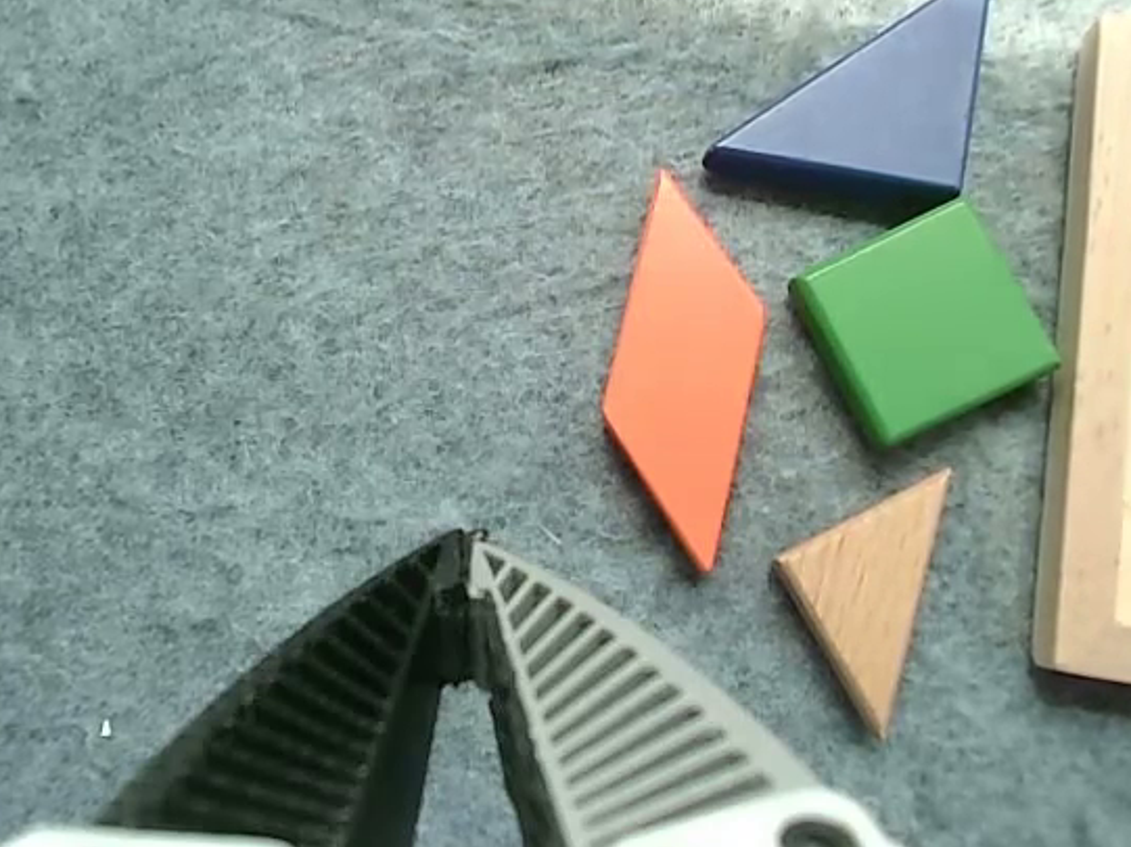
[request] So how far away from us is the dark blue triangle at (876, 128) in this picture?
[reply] About 17.6 cm.
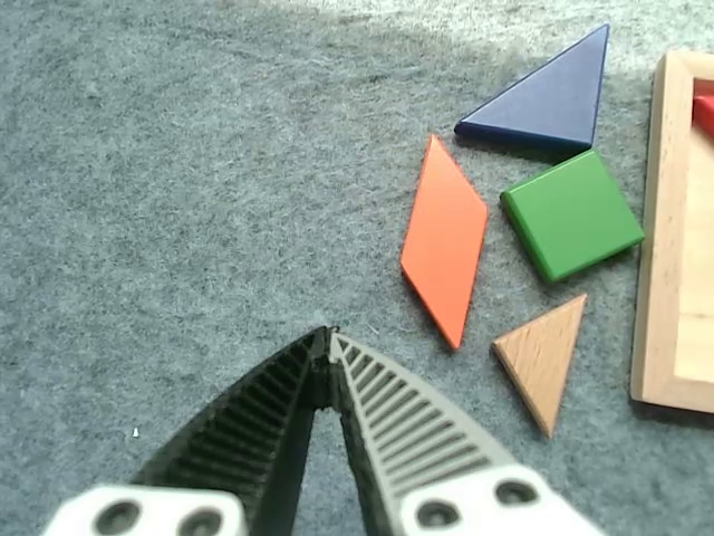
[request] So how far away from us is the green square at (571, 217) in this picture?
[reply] About 16.9 cm.
